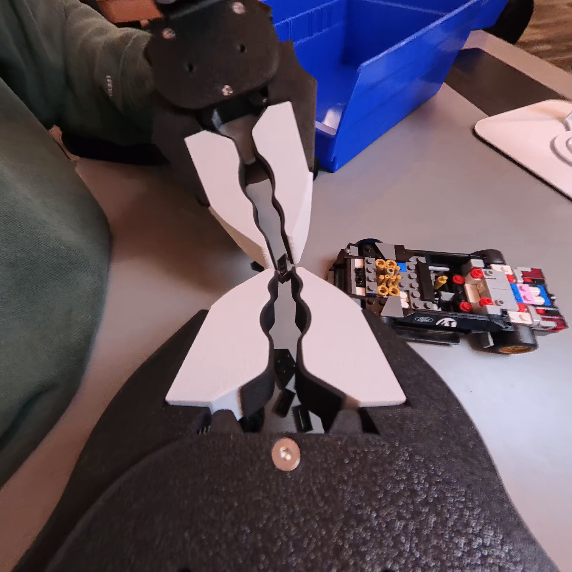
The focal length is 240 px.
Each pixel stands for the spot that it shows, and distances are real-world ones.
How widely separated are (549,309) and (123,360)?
0.311 meters

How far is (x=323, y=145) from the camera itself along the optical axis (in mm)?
251

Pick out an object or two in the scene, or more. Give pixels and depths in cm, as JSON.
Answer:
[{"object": "green sleeve", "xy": [62, 77], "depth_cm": 24.0}, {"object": "blue bin", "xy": [387, 62], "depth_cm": 21.1}, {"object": "lego car", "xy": [449, 294], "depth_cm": 18.8}]

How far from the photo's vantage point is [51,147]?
0.207 m

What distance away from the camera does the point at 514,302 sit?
6.62 inches

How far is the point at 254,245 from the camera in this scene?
5.81 inches

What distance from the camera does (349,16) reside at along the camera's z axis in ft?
1.276

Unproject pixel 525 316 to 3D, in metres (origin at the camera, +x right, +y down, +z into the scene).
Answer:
(0.164, 0.021, 0.164)

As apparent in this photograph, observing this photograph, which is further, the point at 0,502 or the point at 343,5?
the point at 343,5

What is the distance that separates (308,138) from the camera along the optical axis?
0.459ft

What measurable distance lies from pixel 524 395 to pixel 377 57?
0.908ft

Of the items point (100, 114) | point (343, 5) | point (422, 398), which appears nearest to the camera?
point (422, 398)

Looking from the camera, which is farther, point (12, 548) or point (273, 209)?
point (273, 209)

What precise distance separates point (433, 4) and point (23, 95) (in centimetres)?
50.0

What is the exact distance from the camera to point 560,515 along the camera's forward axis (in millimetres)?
132

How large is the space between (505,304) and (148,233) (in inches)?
12.28

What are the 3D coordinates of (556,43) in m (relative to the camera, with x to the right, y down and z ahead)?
(2.399, -2.146, 2.127)

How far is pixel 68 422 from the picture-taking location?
0.161 metres
